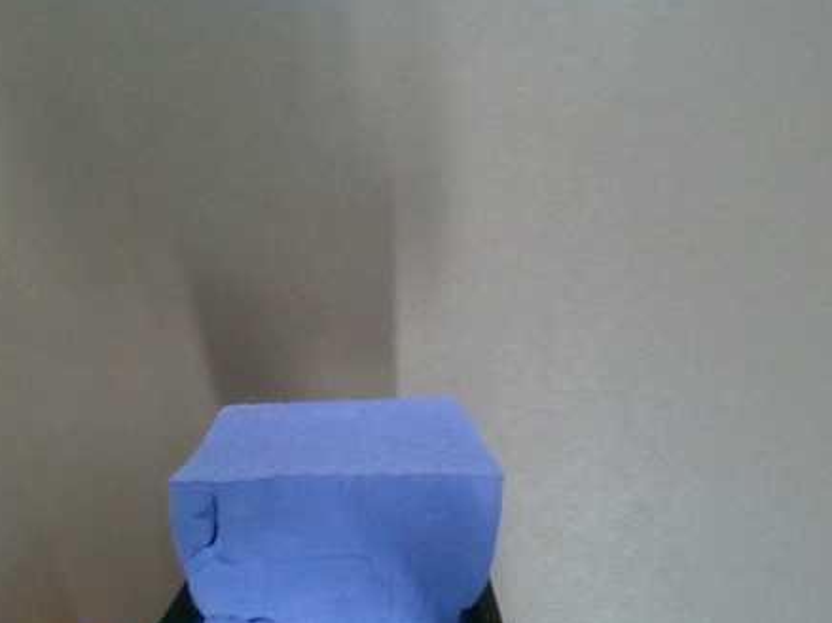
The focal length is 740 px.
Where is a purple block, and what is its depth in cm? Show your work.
Position in the image: (336, 523)
Edges: (195, 599), (481, 588)
Apparent size = sqrt((481 - 195)^2 + (599 - 588)^2) = 286 px
Actual size: about 5.2 cm
Distance = focal length * actual size / apparent size = 740 * 5.2 / 286 = 13.5 cm
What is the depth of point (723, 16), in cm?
22.6
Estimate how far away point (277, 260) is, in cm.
25.0
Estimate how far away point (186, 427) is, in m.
0.26
